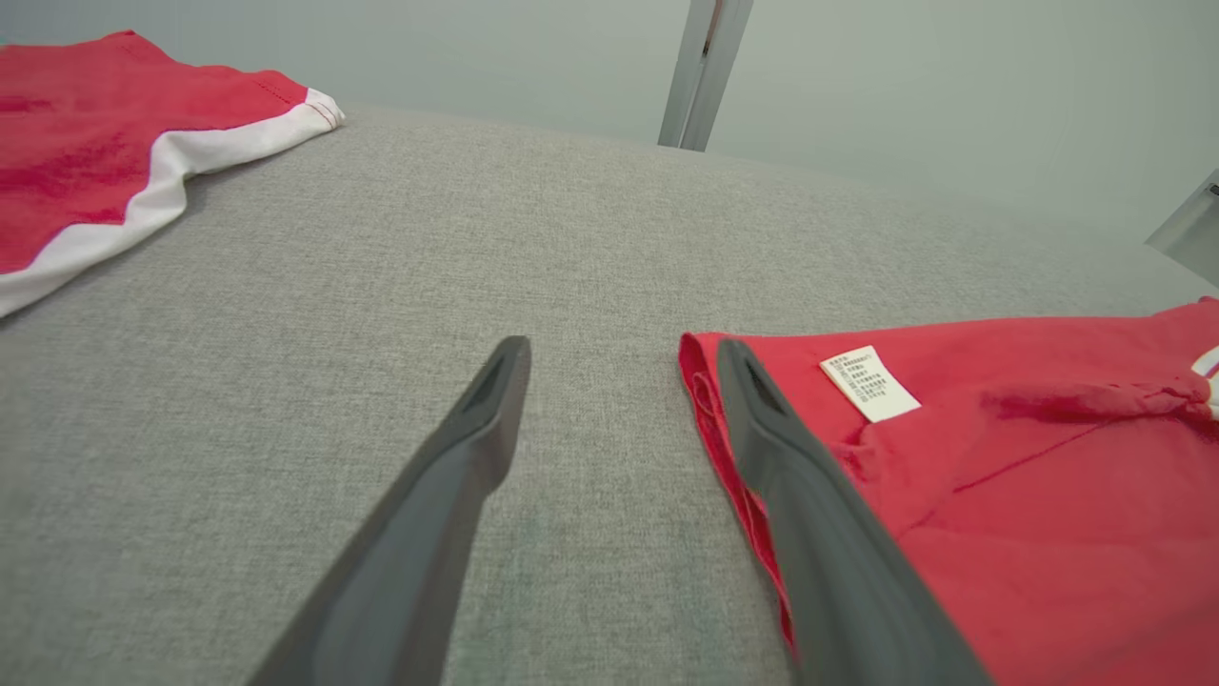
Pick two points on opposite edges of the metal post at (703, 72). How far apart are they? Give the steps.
Actual size ≈ 7.3 cm
Opposite edges: (676, 65), (727, 78)
Size in the image = sqrt((727 - 676)^2 + (78 - 65)^2) = 53 px
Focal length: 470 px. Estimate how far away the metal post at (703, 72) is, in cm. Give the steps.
Distance = focal length * actual size / size in the image = 470 * 7.3 / 53 = 64.7 cm
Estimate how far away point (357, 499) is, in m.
0.137
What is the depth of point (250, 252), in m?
0.199
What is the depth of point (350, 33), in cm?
57.2
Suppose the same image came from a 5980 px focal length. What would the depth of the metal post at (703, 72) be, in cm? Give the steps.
Distance = focal length * actual size / size in the image = 5980 * 7.3 / 53 = 823.7 cm
